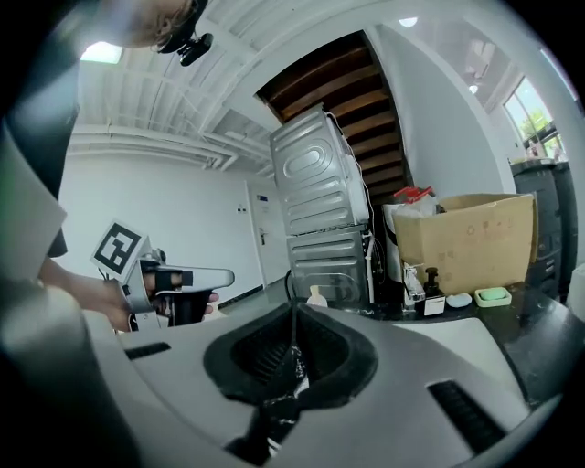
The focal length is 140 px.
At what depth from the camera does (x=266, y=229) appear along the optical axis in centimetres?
273.9

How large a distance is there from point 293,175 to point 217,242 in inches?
65.24

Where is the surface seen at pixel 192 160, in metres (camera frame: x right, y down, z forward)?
(-1.528, -1.110, 1.656)

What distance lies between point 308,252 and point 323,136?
0.736 m

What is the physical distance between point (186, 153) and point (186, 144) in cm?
24.5

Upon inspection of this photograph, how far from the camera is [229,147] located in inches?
71.06

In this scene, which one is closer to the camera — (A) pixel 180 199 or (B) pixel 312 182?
(B) pixel 312 182

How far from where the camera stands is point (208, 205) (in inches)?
74.87

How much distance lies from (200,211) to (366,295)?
7.234ft

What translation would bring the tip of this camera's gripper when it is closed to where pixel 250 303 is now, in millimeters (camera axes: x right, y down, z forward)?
(-684, 1063, 1915)

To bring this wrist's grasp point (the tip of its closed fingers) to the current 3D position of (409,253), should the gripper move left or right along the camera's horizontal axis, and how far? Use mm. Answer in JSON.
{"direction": "right", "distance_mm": 468}

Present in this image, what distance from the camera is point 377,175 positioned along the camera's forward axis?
6.051 feet

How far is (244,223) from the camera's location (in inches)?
93.10

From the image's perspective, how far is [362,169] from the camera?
177.1cm

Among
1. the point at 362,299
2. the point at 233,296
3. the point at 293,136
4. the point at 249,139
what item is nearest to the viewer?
the point at 362,299

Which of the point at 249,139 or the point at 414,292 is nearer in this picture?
the point at 414,292

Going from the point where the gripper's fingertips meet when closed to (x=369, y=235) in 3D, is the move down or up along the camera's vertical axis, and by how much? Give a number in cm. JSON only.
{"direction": "up", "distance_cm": 4.6}

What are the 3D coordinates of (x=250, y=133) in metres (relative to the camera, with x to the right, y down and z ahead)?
(-0.678, -1.575, 1.838)

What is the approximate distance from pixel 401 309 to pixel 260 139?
2.645 metres

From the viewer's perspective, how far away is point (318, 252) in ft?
2.747

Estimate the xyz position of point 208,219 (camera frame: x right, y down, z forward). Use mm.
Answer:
(-1277, -216, 1875)

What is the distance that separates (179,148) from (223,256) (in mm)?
1664

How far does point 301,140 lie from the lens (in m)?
0.816

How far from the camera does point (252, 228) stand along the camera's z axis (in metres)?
2.485

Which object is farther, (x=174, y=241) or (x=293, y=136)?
(x=174, y=241)

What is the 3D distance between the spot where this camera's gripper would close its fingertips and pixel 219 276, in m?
0.097

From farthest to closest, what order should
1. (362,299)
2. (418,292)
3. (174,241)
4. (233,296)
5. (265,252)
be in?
1. (265,252)
2. (233,296)
3. (174,241)
4. (362,299)
5. (418,292)
